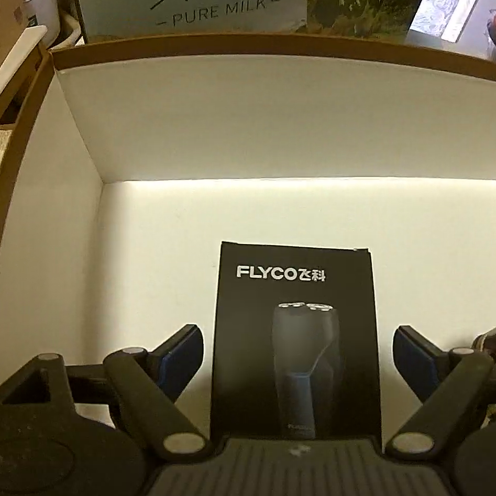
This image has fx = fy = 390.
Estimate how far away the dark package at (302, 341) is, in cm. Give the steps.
True size ≈ 7.7 cm
Opposite edges: (214, 341), (376, 341)
Size in pixels = 376 - 214 = 162 px
Depth = focal length · true size / size in pixels = 390 · 7.7 / 162 = 18.5 cm
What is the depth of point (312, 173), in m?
0.263
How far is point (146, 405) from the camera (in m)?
0.072
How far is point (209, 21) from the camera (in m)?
0.213
